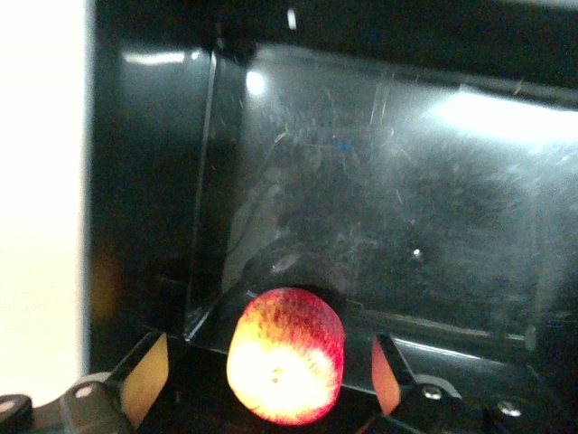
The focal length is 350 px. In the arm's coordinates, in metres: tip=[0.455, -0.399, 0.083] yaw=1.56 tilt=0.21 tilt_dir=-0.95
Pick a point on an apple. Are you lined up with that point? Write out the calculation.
Apple: pixel (285, 350)
Spot straight below the gripper: (284, 317)
Gap right in the image ≈ 0.002 m
Gap up in the image ≈ -0.013 m
Image right, in the arm's axes = (cos(yaw), sin(yaw)) = (cos(1.56), sin(1.56)) = (0.011, 1.000)
Image up, in the arm's axes = (-sin(yaw), cos(yaw)) = (-1.000, 0.011)
Move = gap right × image right + gap up × image up = 0.002 × (0.011, 1.000) + (-0.013) × (-1.000, 0.011) = (0.013, 0.002) m
New position = tip + move = (0.455, -0.399) + (0.013, 0.002) = (0.468, -0.397) m
Distance to move = √(0.013² + 0.002²) = 0.013 m
Lined up (within 0.02 m)? 0.013 < 0.02, so yes
